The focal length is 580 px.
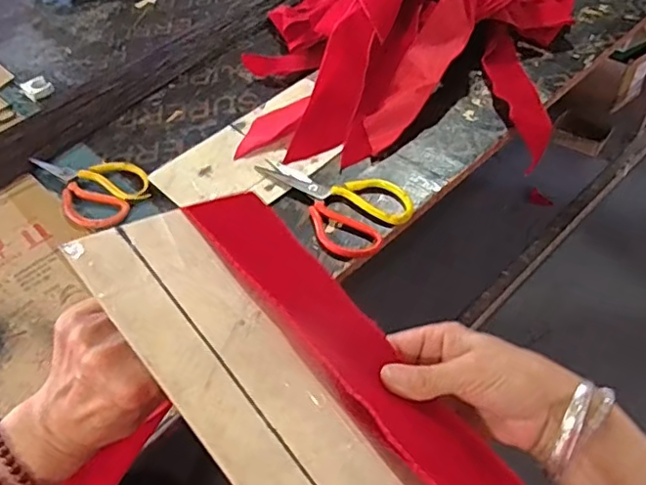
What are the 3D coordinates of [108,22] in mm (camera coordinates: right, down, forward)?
(-374, -383, 1019)

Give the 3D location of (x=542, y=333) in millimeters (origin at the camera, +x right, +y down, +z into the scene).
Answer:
(495, 206, 1311)

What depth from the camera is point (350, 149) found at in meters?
0.737

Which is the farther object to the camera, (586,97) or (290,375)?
(586,97)

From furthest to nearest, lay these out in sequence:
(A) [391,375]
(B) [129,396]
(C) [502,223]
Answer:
(C) [502,223] → (A) [391,375] → (B) [129,396]

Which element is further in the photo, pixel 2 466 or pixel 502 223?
pixel 502 223

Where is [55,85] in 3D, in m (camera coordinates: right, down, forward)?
(-0.416, -0.244, 0.906)

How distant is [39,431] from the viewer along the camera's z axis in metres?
0.336

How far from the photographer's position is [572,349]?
4.068 ft

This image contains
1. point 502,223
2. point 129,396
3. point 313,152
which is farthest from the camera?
point 502,223

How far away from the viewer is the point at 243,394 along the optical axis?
0.983 ft

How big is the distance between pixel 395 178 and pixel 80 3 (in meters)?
0.741

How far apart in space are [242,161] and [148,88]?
235mm

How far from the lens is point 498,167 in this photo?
5.319ft

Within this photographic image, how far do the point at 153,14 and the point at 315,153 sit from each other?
49.2cm

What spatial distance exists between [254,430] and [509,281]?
3.549ft

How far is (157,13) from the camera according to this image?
102.0 centimetres

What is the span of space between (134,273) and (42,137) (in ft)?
1.927

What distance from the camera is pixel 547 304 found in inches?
52.97

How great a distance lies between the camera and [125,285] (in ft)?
1.014

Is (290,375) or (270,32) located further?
(270,32)

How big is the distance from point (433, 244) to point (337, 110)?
815mm

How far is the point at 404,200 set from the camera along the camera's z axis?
2.159 ft
